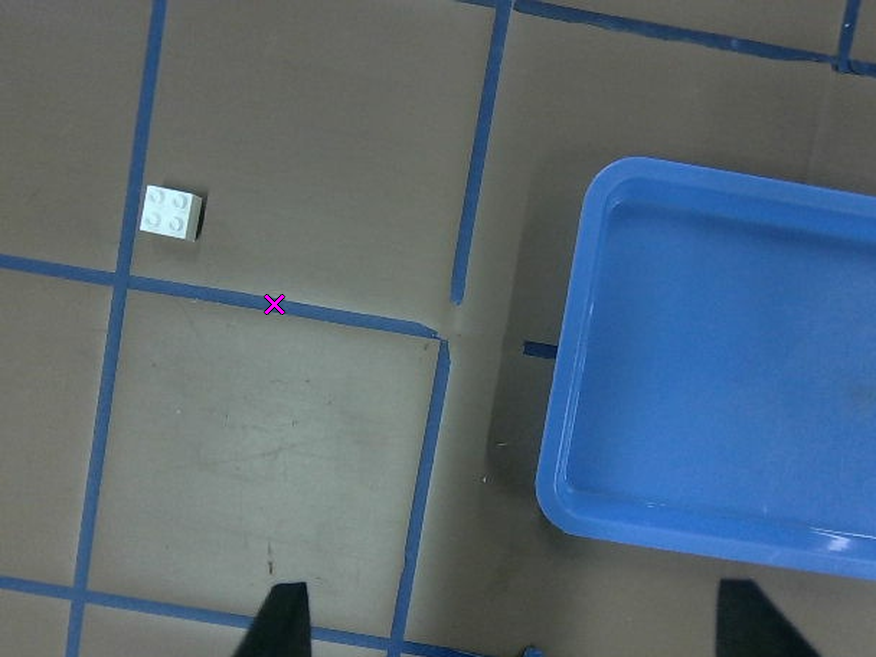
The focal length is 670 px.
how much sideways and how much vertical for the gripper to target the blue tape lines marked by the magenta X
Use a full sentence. Move 152 millimeters to the left and 54 millimeters up to align with the blue tape lines marked by the magenta X.
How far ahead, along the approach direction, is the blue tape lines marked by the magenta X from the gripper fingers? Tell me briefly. That'd be 336 millimeters.
